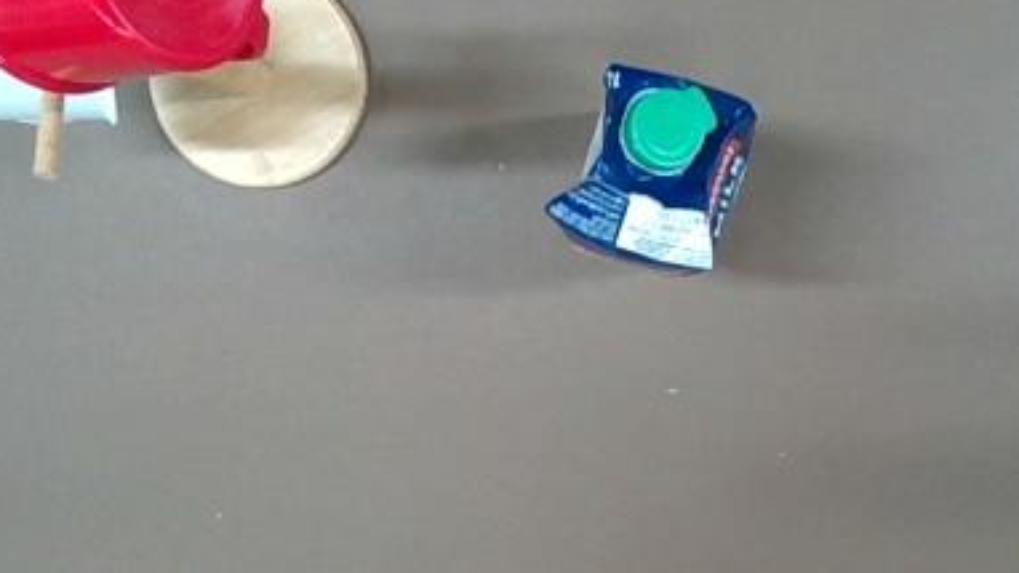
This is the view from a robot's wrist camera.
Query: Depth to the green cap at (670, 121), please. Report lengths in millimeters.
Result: Approx. 400 millimeters
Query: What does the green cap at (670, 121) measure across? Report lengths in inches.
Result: Approx. 1.3 inches
